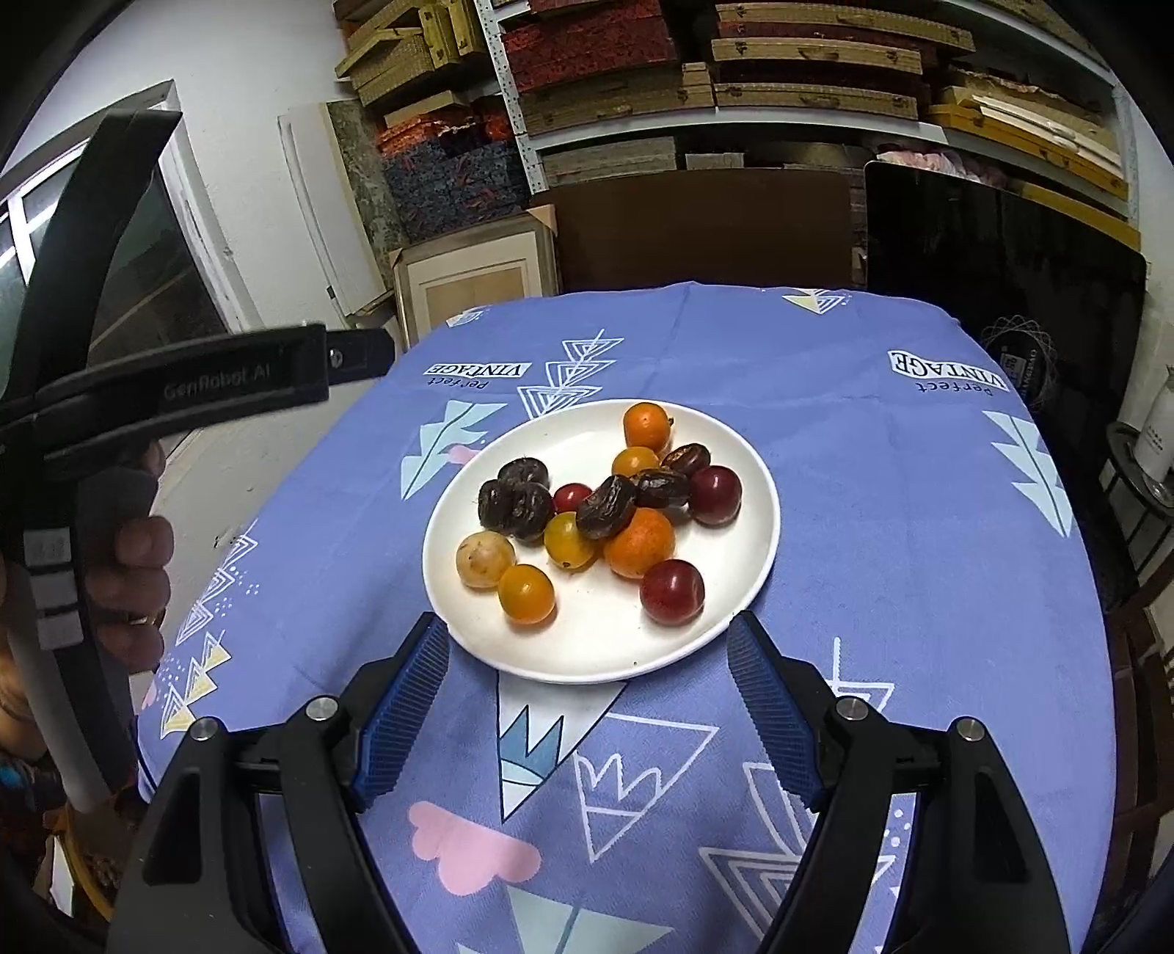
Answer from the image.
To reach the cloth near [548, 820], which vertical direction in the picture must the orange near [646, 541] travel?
down
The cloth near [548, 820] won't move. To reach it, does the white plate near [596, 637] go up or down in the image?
down
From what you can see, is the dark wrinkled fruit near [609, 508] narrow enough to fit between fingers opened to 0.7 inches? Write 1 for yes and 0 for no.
0
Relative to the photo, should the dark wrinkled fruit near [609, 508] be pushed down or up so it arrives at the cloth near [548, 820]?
down
